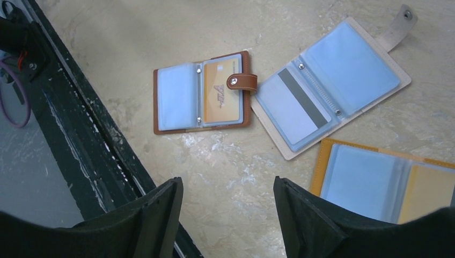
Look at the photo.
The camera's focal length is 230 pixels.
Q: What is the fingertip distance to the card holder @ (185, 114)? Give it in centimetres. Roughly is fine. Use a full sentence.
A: The card holder @ (185, 114) lies roughly 20 cm from the fingertips.
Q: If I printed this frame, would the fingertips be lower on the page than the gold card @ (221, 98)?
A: Yes.
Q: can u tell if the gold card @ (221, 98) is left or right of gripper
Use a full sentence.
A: For alignment with the gold card @ (221, 98), the direction of travel is left.
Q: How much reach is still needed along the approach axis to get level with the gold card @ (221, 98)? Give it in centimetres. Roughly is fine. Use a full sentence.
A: To be level with the gold card @ (221, 98), the gripper must still advance 17 cm.
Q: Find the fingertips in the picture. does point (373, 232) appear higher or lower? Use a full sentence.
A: Point (373, 232) is lower in the picture.
